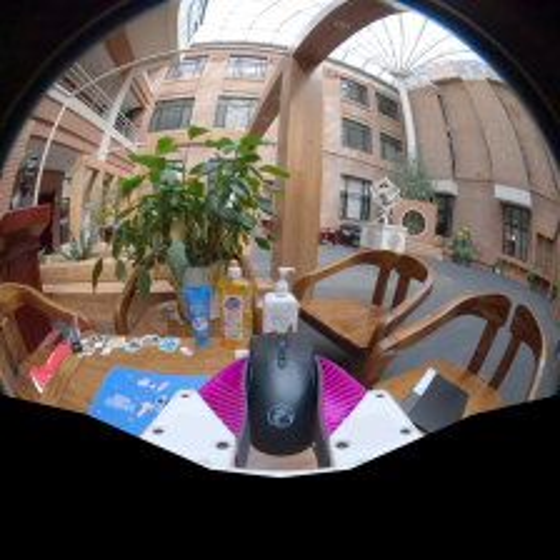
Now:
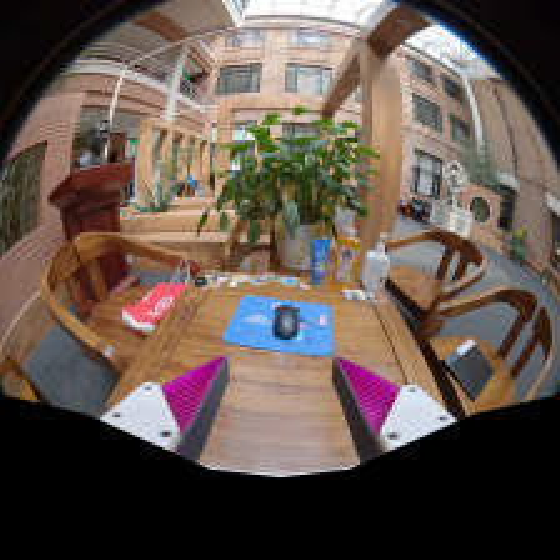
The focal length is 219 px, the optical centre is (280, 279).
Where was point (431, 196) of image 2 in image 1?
[360, 219]
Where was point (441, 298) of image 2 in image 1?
[382, 331]
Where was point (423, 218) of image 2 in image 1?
[353, 242]
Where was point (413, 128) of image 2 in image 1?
[340, 153]
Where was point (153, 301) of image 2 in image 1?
[54, 364]
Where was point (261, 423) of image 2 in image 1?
out of view
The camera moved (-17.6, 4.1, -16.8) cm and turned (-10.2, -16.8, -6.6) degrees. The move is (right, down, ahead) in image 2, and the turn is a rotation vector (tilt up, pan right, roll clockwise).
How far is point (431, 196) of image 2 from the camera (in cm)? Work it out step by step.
In image 1: (360, 219)
Lens distortion: too large to triangulate
Depth by eye ≈ 639.3 cm
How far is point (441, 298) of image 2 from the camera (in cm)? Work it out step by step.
In image 1: (382, 331)
Lens distortion: too large to triangulate
Depth by eye ≈ 80.0 cm
